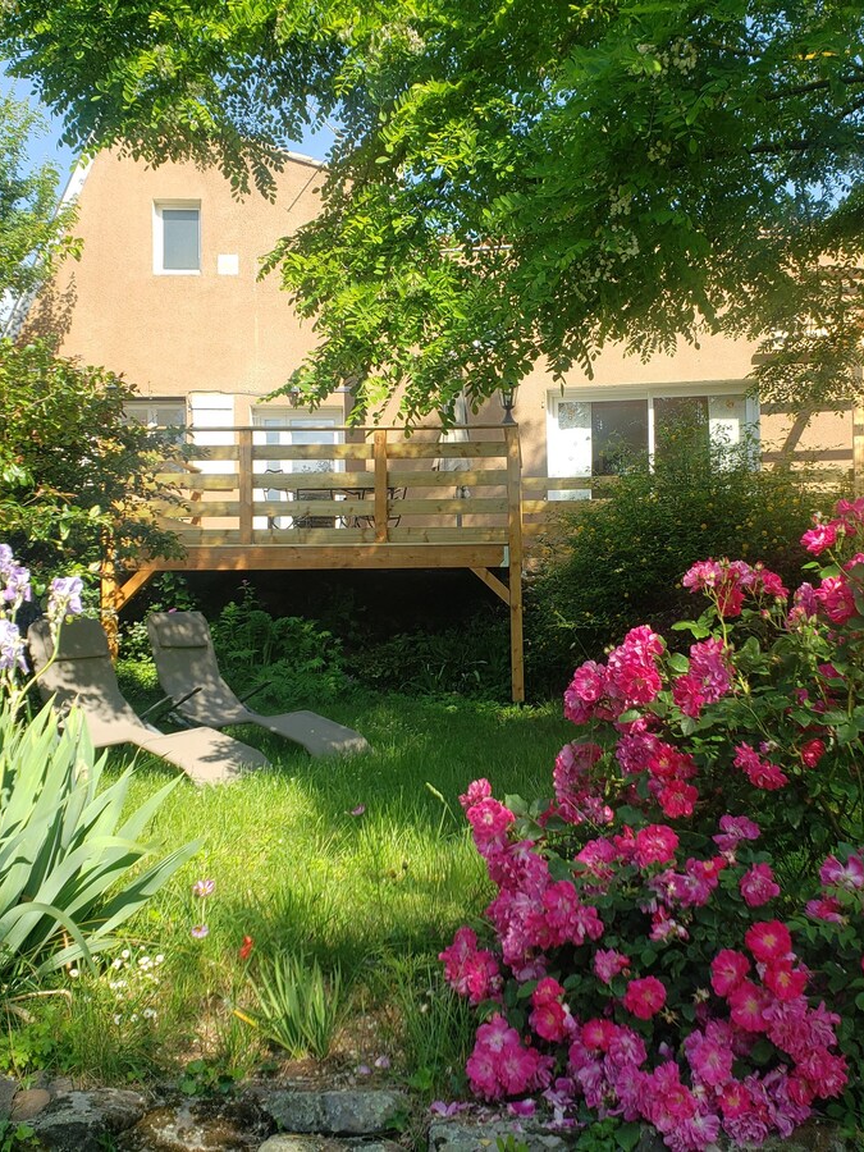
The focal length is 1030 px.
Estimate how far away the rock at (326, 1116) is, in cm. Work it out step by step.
Opposite edges: (264, 1110), (406, 1110)
True size ~ 35.4 cm
Apparent size = 406 - 264 = 142 px
Distance from the camera = focal length * true size / apparent size = 1030 * 35.4 / 142 = 256.8 cm
